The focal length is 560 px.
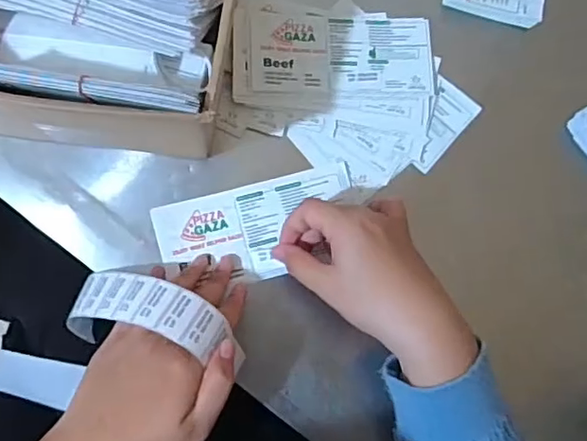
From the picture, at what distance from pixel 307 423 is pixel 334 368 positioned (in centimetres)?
4.4

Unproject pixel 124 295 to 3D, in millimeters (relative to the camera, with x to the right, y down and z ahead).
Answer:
(-112, 50, 373)

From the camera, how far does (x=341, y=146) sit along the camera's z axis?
0.446m

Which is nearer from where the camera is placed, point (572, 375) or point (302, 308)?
point (302, 308)

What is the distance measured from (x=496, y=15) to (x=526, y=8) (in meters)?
0.024

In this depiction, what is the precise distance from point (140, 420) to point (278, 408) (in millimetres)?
117

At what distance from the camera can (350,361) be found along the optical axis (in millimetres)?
423

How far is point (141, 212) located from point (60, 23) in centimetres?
13.9

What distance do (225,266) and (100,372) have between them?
0.371ft

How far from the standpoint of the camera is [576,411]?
0.476m

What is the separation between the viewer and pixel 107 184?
1.370 ft

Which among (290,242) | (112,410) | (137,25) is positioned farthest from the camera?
(290,242)

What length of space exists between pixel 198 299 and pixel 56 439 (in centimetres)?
11.4

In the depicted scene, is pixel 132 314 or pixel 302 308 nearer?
pixel 132 314

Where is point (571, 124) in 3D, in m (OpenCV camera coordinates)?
(0.232, -0.080, 0.470)

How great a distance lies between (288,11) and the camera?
1.494 feet

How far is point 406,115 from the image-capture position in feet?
1.483

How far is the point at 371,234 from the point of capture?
0.354 m

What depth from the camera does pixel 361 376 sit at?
1.382ft

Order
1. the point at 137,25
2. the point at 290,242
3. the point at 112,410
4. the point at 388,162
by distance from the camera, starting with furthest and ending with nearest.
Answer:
1. the point at 388,162
2. the point at 290,242
3. the point at 137,25
4. the point at 112,410

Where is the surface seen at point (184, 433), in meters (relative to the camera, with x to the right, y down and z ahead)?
(-0.064, 0.126, 0.331)

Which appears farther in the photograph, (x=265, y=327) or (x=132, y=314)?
(x=265, y=327)

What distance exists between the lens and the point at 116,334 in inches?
14.75
